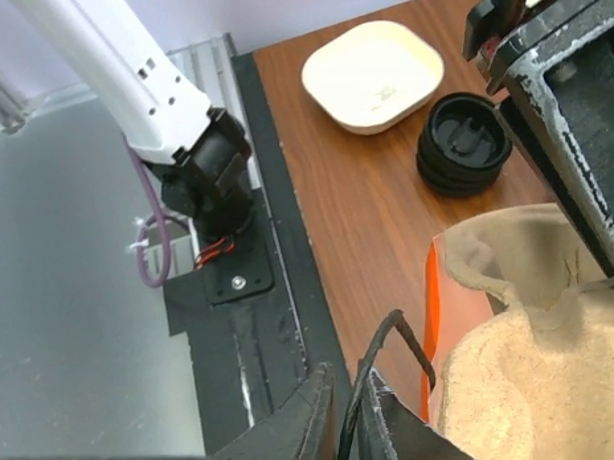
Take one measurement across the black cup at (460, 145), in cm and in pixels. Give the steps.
Real span ≈ 8.5 cm
Edge pixels: (423, 129), (504, 164)
Span in the image = √((504 - 423)² + (164 - 129)²) = 88 px
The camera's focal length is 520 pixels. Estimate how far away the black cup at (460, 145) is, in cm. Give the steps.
Depth = focal length · real span / span in the image = 520 · 8.5 / 88 = 50.2 cm
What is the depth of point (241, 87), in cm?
66.5
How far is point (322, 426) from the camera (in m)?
0.103
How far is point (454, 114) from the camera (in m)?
0.526
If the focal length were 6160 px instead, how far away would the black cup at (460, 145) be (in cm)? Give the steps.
Depth = focal length · real span / span in the image = 6160 · 8.5 / 88 = 595.0 cm
